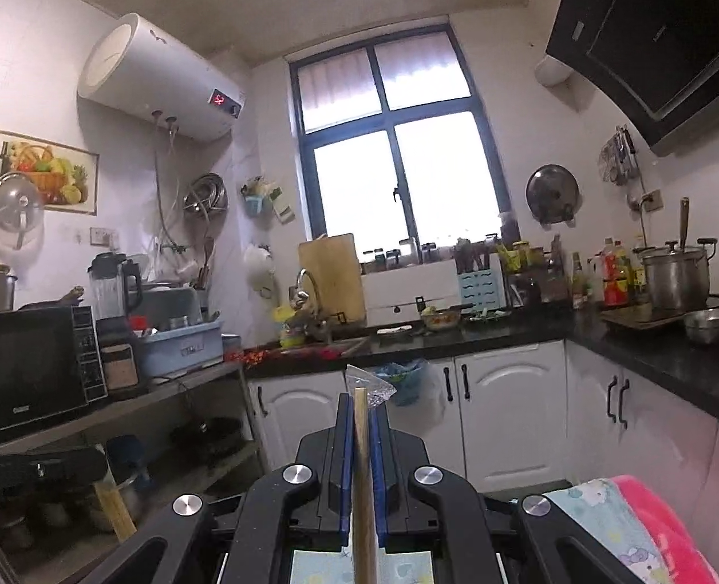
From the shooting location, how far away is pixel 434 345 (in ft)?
4.04

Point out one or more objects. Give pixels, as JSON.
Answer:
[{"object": "microwave", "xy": [15, 373]}, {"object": "black counter", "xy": [679, 356]}]

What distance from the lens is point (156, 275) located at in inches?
54.75

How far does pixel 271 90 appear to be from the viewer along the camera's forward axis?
2.02 meters

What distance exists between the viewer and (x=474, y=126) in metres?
1.81

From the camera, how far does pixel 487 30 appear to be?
169.0 centimetres

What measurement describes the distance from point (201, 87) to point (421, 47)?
1436 mm

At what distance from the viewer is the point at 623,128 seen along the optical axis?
112.6 centimetres

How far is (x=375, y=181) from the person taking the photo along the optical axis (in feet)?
6.48

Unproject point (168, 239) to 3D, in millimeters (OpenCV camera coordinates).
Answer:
(-930, -272, 1529)

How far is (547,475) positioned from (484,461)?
0.921ft

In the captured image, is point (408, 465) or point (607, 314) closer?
point (408, 465)

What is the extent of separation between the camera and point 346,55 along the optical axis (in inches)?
80.07

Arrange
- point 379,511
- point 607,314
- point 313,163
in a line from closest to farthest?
point 379,511 → point 607,314 → point 313,163

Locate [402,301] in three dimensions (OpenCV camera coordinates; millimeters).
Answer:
(219, 46, 1800)

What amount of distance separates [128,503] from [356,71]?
8.256 feet

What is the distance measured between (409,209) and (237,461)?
152.2 cm

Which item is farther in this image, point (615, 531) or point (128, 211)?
point (128, 211)
